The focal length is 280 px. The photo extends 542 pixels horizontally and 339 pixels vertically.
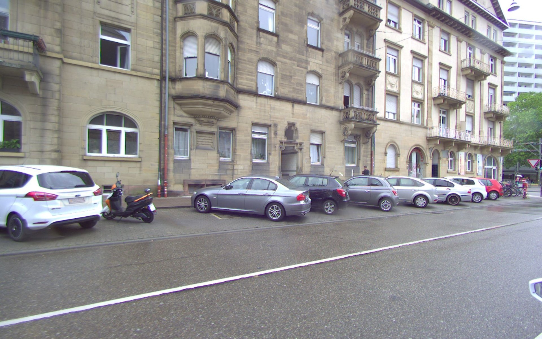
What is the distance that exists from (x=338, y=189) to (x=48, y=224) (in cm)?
889

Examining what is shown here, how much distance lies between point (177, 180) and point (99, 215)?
6.51 m

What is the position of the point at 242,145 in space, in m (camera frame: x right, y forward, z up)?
(-1.68, 15.35, 1.39)

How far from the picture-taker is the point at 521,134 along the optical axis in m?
63.9

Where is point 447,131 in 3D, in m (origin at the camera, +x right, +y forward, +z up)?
(17.00, 27.06, 3.73)

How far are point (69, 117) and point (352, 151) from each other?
17000 millimetres

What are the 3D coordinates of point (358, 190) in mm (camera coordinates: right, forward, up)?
(3923, 12765, -832)

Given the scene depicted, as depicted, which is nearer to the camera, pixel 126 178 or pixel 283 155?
pixel 126 178

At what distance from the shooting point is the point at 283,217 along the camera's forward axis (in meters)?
9.44

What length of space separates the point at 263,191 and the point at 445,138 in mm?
23602

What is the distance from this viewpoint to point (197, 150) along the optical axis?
551 inches

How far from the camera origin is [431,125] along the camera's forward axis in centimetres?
2429

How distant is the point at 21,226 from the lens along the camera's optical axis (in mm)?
5838

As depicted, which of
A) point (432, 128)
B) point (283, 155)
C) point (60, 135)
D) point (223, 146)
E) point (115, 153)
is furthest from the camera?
point (432, 128)

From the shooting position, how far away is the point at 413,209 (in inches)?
496

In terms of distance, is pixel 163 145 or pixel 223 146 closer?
pixel 163 145

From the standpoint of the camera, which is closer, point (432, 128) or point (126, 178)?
point (126, 178)

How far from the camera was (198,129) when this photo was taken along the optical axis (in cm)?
1418

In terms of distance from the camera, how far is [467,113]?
29536 millimetres

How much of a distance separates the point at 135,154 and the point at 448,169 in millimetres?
27342

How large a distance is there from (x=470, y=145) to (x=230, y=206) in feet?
98.4

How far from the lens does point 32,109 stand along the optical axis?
10319 millimetres

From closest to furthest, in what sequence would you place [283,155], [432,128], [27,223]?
[27,223] → [283,155] → [432,128]
